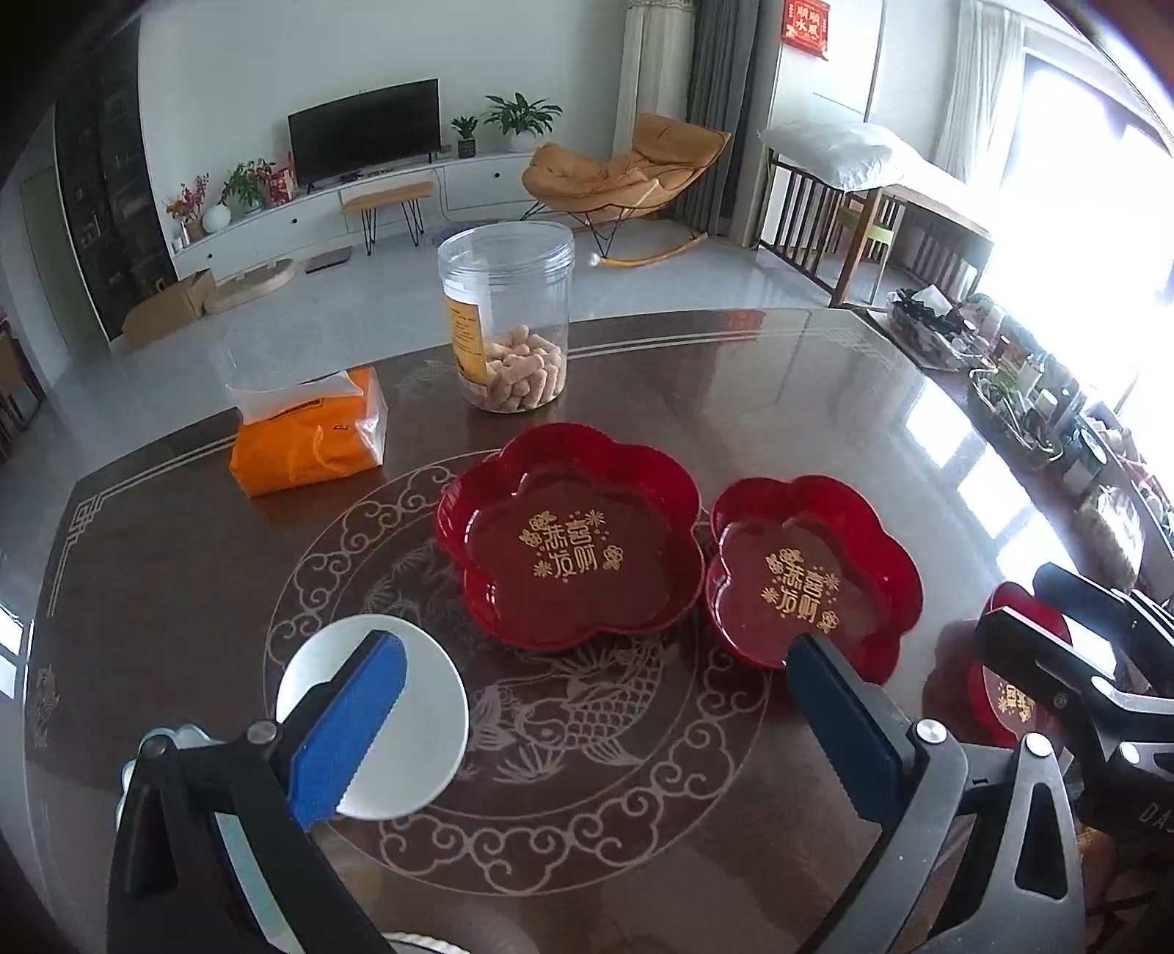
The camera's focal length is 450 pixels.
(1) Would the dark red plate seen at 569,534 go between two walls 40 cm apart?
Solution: yes
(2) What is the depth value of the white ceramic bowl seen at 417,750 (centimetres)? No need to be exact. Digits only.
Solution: 19
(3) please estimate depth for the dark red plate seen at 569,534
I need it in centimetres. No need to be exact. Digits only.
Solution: 32
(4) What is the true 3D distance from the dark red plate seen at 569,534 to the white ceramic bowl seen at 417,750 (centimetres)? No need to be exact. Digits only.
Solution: 18
